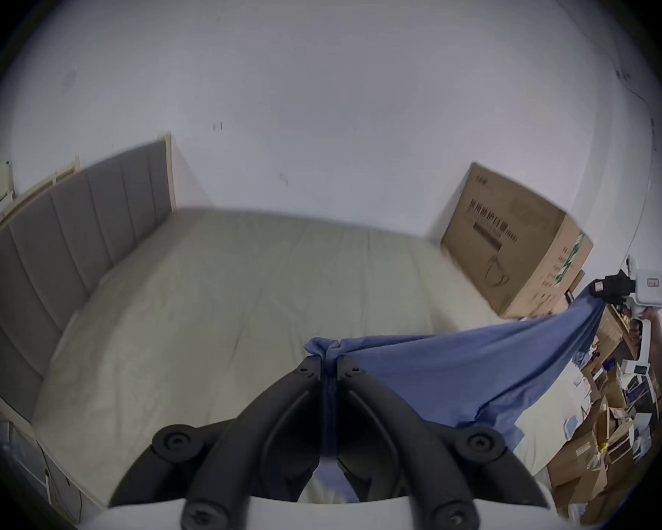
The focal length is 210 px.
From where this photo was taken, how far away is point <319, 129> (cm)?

about 77.2 cm

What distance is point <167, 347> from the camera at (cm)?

about 34.9 cm

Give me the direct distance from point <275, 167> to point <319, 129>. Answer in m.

about 0.257 m

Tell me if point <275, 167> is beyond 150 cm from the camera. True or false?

false

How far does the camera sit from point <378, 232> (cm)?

about 101.9 cm

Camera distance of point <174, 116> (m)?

about 0.625 m

